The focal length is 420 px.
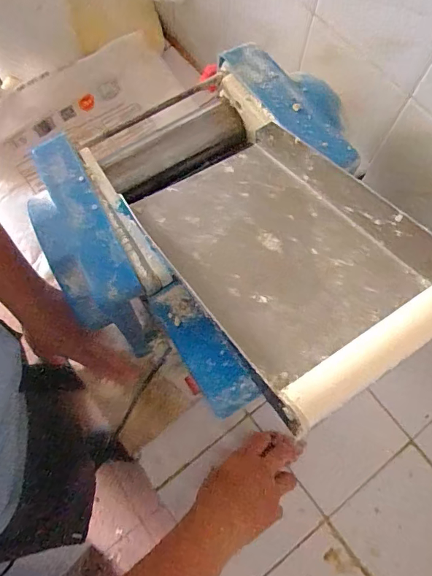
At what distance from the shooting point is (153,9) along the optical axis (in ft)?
2.274

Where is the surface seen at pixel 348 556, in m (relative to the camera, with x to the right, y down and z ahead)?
(0.155, 0.314, 0.520)

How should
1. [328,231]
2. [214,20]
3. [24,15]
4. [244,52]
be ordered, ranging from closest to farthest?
[328,231]
[244,52]
[24,15]
[214,20]

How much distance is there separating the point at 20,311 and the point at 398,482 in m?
0.502

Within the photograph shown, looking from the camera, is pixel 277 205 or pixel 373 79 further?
pixel 373 79

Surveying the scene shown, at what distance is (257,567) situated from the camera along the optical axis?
0.512 m

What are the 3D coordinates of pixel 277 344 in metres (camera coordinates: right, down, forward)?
(0.044, 0.040, 0.311)

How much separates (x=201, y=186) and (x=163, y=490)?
37.8 centimetres

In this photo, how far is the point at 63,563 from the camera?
3.036ft

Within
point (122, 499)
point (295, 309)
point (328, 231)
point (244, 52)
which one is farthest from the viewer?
point (122, 499)

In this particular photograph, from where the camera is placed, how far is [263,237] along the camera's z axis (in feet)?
1.197

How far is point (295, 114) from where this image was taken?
0.403 m

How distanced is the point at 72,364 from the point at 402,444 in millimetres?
432

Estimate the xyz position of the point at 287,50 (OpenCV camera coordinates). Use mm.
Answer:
(92, -306, 535)

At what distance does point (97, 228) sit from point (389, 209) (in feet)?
0.785

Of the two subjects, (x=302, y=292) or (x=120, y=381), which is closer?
(x=302, y=292)

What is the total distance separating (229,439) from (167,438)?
80mm

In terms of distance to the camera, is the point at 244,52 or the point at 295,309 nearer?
the point at 295,309

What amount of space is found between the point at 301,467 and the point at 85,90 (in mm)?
675

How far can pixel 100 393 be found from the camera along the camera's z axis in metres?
0.555

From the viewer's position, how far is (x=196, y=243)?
369mm

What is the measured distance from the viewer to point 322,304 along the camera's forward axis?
12.80 inches

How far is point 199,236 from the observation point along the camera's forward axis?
1.227 feet
